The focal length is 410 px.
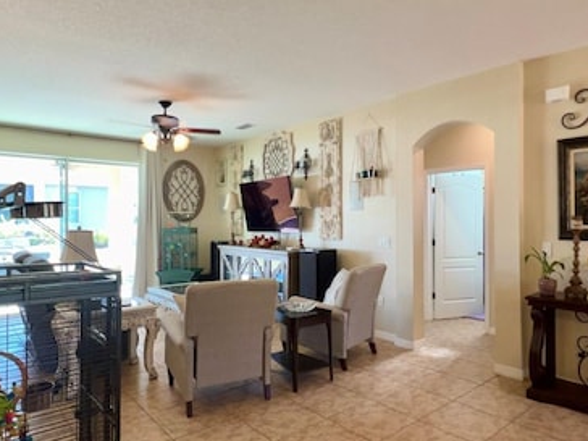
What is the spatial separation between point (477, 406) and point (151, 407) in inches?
97.2

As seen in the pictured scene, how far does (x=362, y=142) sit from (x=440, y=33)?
2.11 meters

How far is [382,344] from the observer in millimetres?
4604

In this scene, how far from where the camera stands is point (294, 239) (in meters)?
6.10

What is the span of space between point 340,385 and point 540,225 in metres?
2.20

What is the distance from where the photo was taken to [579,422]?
267 centimetres

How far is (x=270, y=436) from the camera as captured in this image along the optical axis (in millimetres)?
2722

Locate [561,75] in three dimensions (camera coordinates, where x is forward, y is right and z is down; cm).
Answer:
(322, 222, -120)

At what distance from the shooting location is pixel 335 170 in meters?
5.36

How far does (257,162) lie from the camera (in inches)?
270

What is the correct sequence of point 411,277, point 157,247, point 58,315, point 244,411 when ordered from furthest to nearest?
point 157,247 > point 411,277 > point 244,411 > point 58,315

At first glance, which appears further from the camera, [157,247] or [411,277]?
[157,247]

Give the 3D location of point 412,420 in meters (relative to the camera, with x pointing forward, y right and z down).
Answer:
(2.82, 0.84, 1.40)

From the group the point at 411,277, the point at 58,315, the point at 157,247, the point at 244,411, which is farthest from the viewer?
the point at 157,247

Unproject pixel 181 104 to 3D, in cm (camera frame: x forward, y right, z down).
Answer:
(495, -127, -136)

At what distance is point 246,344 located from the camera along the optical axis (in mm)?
3225

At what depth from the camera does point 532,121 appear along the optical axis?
3400 mm

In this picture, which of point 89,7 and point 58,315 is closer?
point 58,315

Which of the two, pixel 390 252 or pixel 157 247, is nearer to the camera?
pixel 390 252

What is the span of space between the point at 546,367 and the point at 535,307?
483mm

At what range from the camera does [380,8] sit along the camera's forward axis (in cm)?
259

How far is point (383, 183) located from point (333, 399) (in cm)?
247

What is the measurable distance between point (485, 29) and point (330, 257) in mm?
3159
